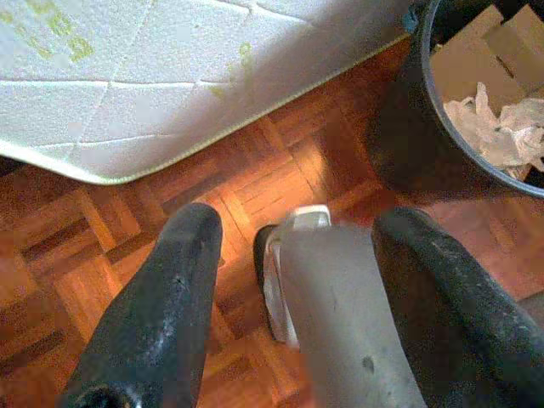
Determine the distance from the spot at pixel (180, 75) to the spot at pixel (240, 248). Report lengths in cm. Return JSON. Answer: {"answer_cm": 31.9}
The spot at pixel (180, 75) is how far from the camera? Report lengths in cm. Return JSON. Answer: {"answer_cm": 38.2}
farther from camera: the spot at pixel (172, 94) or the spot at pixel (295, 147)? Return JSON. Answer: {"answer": "spot at pixel (295, 147)"}
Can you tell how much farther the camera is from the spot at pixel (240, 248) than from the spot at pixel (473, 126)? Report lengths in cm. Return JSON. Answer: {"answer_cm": 13.9}
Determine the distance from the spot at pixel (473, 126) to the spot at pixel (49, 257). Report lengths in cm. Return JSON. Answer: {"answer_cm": 70.1}
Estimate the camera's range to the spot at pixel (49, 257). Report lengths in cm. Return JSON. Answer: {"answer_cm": 59.4}
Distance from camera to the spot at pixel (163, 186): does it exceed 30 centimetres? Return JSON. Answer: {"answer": true}
